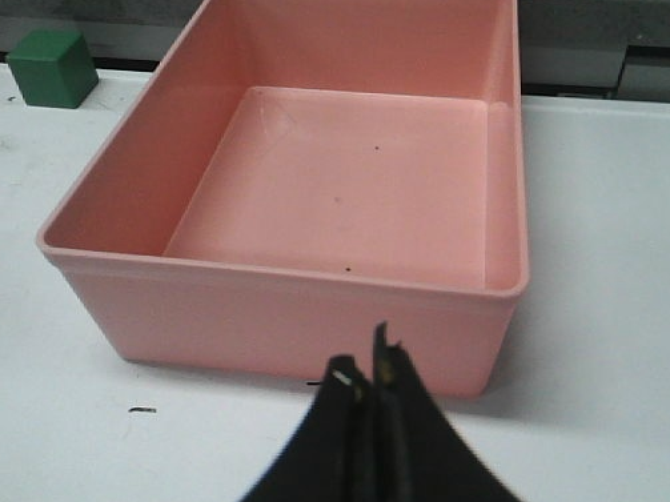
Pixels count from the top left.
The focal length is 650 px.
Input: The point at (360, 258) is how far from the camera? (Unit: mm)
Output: 448 mm.
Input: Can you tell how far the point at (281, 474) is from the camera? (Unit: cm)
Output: 7.9 cm.
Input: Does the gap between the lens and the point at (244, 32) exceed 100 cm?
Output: No.
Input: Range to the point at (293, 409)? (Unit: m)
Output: 0.375 m.
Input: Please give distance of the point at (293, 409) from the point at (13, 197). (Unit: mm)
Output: 289 mm.
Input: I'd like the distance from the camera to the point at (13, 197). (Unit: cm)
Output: 51.0 cm.
